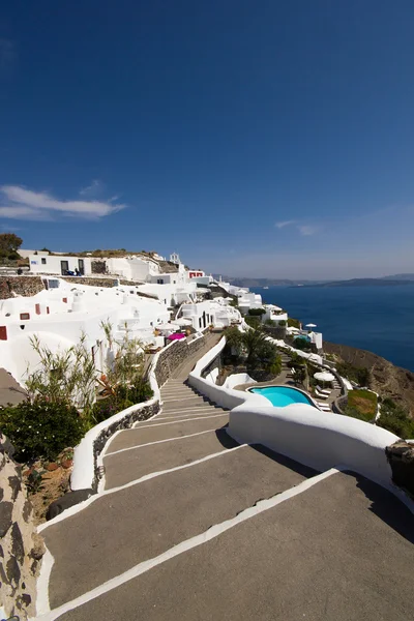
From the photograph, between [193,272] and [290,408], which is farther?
[193,272]

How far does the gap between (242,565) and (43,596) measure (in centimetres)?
158

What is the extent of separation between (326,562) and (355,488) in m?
1.05

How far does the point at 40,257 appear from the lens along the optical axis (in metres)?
31.0

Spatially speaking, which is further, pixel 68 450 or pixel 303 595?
pixel 68 450

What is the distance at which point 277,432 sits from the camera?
4562 millimetres

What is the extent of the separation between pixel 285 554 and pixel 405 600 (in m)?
0.82

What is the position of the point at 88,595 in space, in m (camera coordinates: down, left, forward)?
(2.12, 0.88, 2.19)

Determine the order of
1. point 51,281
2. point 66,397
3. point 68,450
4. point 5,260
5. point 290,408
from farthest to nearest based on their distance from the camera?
point 5,260
point 51,281
point 66,397
point 68,450
point 290,408

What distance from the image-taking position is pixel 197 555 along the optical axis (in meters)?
2.43

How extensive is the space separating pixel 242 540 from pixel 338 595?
78cm

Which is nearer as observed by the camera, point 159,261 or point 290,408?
point 290,408

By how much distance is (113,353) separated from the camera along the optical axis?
47.9ft

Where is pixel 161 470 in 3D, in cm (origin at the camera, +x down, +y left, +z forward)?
(245, 69, 452)

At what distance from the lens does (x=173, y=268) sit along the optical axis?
2318 inches

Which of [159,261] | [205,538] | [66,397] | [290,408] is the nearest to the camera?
[205,538]

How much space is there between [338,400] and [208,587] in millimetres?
18823

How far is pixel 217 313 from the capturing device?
29047mm

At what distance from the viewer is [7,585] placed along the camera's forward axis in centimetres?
204

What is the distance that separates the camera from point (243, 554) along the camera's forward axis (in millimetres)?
2428

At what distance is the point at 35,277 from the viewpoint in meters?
21.1

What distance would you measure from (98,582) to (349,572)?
2.01 metres

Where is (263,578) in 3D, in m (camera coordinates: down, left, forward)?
(2.03, -0.43, 2.24)
